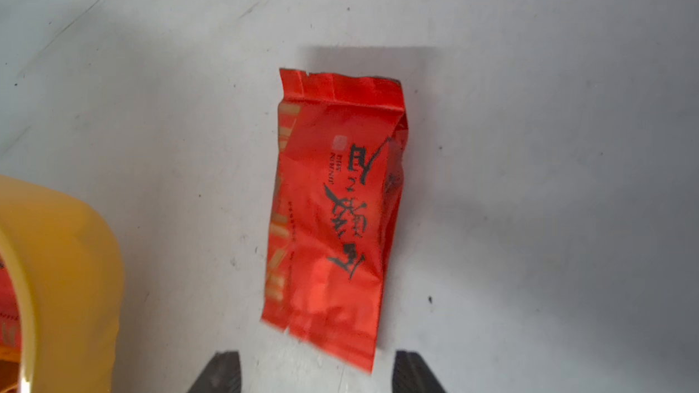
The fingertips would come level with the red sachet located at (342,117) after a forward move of 6.9 cm.
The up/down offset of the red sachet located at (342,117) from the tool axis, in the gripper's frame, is 3.9 cm up.
